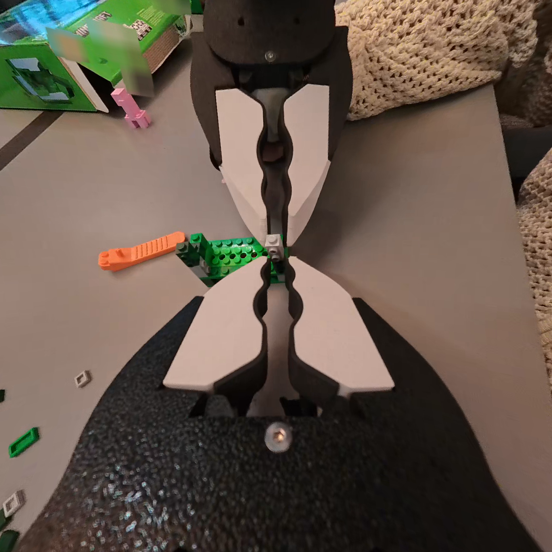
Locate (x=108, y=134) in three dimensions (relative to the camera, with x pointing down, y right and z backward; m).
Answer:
(-0.188, -0.222, -0.307)

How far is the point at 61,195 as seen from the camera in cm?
26.2

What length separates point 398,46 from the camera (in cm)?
19.7

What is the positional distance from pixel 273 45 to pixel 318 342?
6.18 inches

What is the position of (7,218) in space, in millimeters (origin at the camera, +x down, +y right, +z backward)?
(-63, -298, -257)

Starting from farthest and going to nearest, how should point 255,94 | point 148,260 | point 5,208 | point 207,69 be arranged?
1. point 5,208
2. point 148,260
3. point 255,94
4. point 207,69

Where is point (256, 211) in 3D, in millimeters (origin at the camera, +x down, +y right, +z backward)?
(-38, -12, -137)

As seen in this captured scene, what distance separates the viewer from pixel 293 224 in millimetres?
140

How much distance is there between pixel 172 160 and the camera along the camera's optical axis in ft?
0.852

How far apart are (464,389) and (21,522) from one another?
9.97 inches

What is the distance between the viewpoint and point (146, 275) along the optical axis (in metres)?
0.193

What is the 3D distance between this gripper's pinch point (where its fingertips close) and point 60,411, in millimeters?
173

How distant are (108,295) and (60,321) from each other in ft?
0.133

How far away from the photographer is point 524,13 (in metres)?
0.189

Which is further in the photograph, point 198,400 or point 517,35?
point 517,35

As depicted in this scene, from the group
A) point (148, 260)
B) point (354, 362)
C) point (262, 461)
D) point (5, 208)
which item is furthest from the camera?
point (5, 208)

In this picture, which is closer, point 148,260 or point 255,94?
point 255,94

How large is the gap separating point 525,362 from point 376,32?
0.856 ft

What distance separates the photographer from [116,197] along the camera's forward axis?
0.805 feet

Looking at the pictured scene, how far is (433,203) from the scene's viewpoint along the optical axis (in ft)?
0.596

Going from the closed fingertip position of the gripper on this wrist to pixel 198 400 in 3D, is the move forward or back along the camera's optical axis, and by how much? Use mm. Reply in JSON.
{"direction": "back", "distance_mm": 83}

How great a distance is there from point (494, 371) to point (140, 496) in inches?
6.59

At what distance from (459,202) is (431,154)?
58 millimetres

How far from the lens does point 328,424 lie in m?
0.052

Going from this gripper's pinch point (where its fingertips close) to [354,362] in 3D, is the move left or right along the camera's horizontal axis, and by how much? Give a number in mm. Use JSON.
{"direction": "right", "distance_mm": 23}

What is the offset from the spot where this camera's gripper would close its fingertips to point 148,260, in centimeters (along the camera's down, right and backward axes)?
(-0.5, -11.0, -5.6)

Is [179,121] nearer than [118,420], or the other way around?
[118,420]
